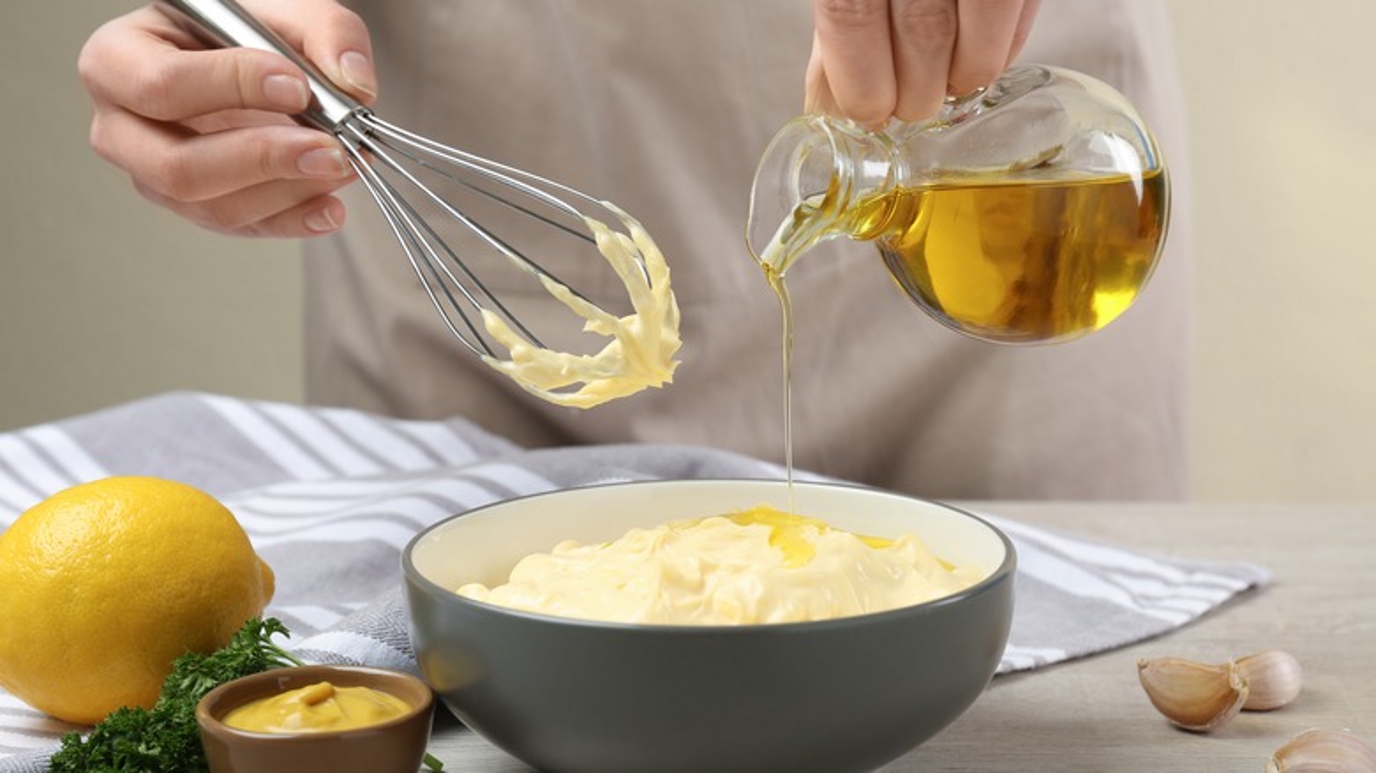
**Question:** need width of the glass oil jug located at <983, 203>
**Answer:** 7.3 cm

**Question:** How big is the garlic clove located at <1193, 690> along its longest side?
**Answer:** 3.0 cm

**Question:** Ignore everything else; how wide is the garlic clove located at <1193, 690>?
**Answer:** 1.9 cm

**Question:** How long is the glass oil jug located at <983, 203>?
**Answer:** 11.7 cm

